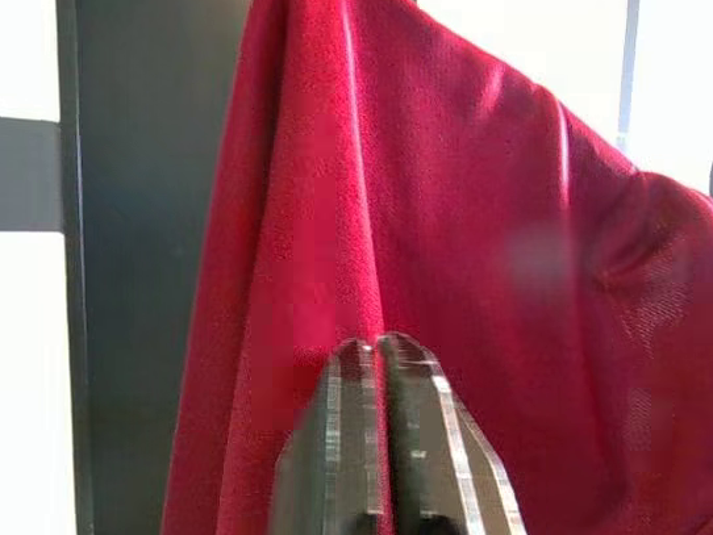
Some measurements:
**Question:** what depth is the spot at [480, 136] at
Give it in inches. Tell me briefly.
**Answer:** 5.8 inches, roughly.

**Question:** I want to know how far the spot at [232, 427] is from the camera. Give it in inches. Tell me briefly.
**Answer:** Estimated at 3.9 inches.

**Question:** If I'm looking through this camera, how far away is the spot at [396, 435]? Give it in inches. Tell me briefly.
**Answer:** That's 2.9 inches.

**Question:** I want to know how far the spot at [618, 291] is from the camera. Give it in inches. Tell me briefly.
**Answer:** Close to 6.4 inches.

